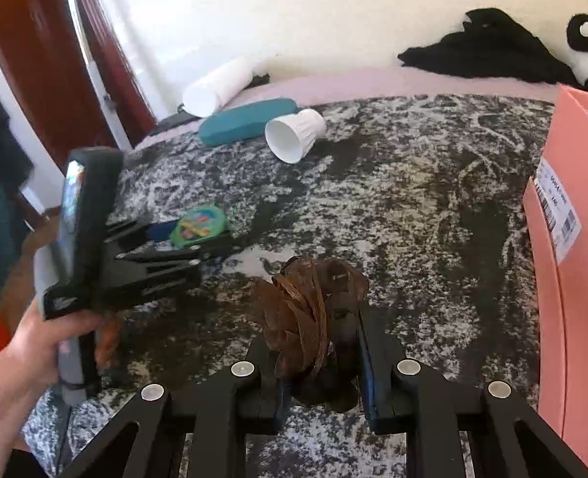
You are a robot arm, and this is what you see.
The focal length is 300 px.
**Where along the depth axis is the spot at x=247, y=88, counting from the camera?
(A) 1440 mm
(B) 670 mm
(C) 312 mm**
B

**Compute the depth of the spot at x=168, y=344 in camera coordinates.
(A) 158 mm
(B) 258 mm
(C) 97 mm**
B

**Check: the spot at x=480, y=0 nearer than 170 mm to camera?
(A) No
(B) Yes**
A

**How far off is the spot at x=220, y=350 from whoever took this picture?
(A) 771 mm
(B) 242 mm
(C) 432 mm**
B

